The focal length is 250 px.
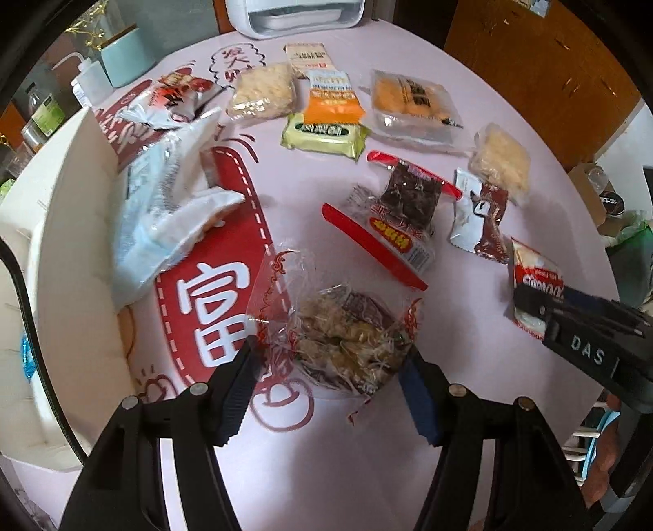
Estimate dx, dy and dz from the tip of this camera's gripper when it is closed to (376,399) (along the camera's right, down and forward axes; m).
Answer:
(0.033, 0.043, 0.013)

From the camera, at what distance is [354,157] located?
0.20 meters

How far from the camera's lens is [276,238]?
173 millimetres

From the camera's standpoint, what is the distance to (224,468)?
124 mm

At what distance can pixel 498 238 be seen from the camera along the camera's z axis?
168 millimetres

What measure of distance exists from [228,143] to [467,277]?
239mm

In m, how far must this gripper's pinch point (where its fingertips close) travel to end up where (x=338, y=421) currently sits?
0.06

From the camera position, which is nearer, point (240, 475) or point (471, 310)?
point (240, 475)

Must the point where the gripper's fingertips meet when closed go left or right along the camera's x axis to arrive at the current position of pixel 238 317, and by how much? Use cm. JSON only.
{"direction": "left", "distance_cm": 5.6}

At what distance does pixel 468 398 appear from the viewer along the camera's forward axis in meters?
0.07

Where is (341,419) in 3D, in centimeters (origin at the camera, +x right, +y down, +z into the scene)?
(1.0, 9.0, 13.9)

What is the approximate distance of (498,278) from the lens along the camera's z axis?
0.553ft

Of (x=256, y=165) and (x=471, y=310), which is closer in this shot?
(x=471, y=310)

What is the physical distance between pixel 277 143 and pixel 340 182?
0.240 ft

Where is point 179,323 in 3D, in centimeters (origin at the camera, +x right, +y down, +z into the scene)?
(-10.2, 3.3, 15.3)

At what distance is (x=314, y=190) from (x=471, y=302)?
14.6 centimetres

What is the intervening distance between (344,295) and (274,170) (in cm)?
13.8

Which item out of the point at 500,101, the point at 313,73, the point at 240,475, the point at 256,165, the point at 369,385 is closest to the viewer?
the point at 369,385

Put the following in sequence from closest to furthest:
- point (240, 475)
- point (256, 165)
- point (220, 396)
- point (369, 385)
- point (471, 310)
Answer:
point (220, 396) < point (369, 385) < point (240, 475) < point (471, 310) < point (256, 165)

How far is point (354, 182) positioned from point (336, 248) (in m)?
0.06

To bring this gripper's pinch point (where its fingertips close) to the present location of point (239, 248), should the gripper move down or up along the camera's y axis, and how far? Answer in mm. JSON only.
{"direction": "up", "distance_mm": 54}

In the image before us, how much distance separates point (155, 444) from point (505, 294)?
23.4cm

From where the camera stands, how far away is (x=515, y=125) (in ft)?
0.80

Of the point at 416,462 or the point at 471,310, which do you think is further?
the point at 471,310

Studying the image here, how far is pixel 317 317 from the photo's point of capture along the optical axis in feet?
0.33

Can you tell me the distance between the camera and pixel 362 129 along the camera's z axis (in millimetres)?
195

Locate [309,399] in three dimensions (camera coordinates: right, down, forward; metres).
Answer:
(-0.010, 0.077, 0.143)
